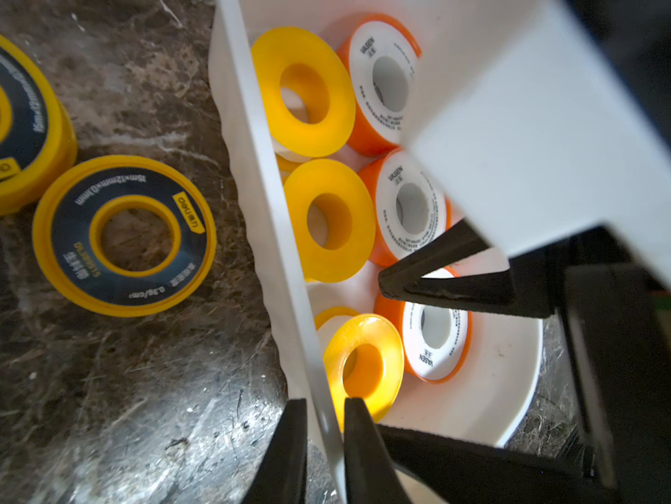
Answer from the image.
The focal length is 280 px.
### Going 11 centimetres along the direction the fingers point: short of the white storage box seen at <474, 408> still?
nope

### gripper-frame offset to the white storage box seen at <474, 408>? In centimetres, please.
right by 8.8 centimetres / down by 6.4 centimetres / forward by 4.7 centimetres

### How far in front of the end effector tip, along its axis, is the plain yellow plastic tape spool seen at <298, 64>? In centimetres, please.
9.7 centimetres

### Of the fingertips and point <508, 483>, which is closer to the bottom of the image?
point <508, 483>

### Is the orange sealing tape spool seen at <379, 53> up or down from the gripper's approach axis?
up

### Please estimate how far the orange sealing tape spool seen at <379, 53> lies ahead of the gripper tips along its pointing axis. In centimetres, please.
13.5 centimetres

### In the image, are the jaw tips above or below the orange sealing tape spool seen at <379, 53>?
below

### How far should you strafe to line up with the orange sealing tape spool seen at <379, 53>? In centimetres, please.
right by 3.2 centimetres

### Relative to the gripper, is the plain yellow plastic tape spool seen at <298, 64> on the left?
yep

